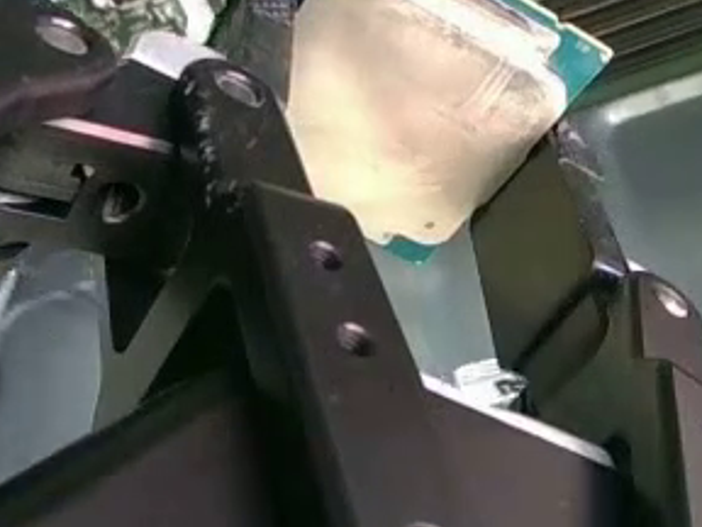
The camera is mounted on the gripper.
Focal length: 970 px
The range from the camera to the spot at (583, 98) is 337 millimeters.
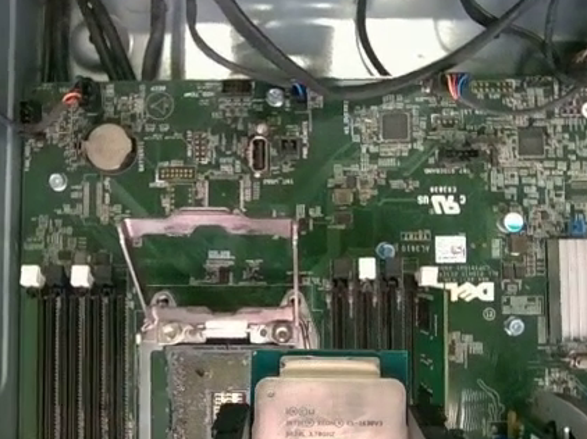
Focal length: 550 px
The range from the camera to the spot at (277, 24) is 254 millimeters.
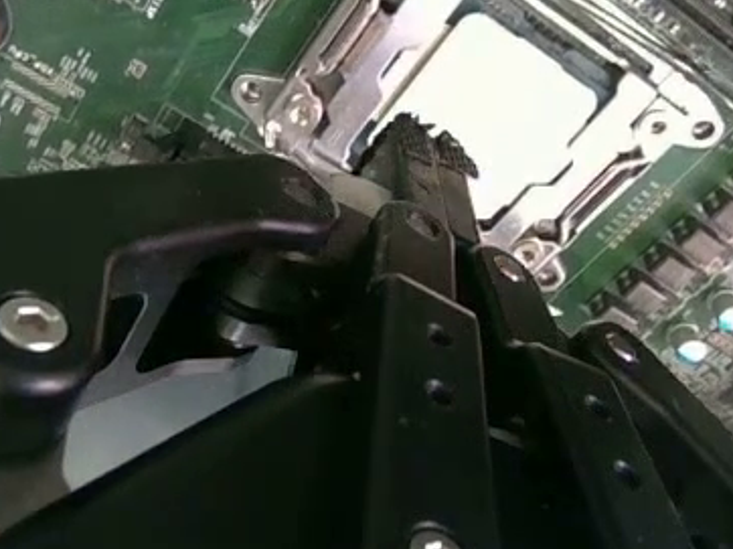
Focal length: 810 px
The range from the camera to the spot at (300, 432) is 79 millimeters.
